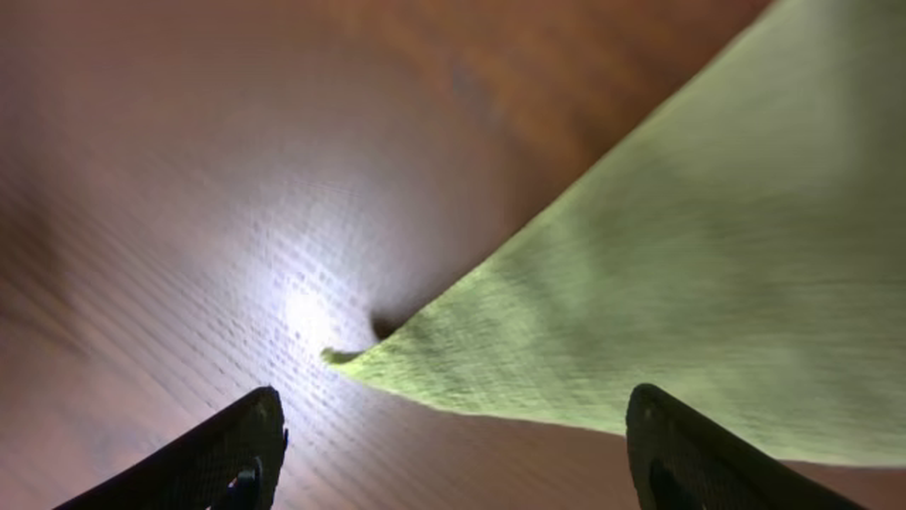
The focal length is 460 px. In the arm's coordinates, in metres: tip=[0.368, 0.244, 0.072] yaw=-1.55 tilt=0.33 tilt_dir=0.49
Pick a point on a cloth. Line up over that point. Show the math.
Cloth: pixel (700, 278)
Spot straight below the gripper: (481, 317)
Offset right in the picture ≈ 0.075 m
Offset up in the picture ≈ 0.017 m
Picture right, in the arm's axes = (cos(yaw), sin(yaw)) = (cos(-1.55), sin(-1.55)) = (0.021, -1.000)
Picture up, in the arm's axes = (-sin(yaw), cos(yaw)) = (1.000, 0.021)
Move = offset right * picture right + offset up * picture up = 0.075 * (0.021, -1.000) + 0.017 * (1.000, 0.021) = (0.019, -0.075) m
Target = tip + move = (0.368, 0.244) + (0.019, -0.075) = (0.387, 0.169) m
Length of the move = sqrt(0.019^2 + (-0.075)^2) = 0.077 m
Lined up before moving (within 0.02 m)? 0.077 >= 0.02, so no
